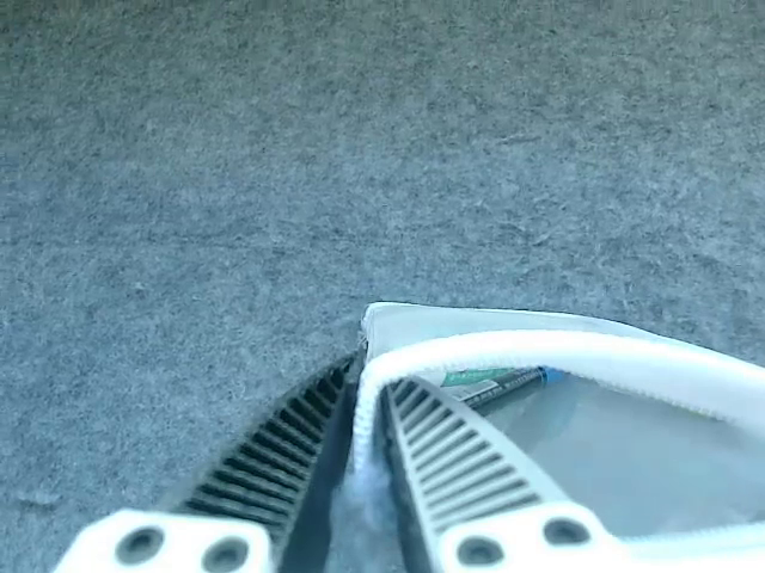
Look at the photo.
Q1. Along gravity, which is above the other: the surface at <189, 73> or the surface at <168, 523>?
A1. the surface at <168, 523>

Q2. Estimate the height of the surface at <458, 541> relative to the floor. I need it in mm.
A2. 223 millimeters

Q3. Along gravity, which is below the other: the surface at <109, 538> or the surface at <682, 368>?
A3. the surface at <682, 368>

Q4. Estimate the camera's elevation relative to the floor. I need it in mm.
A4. 302 millimeters

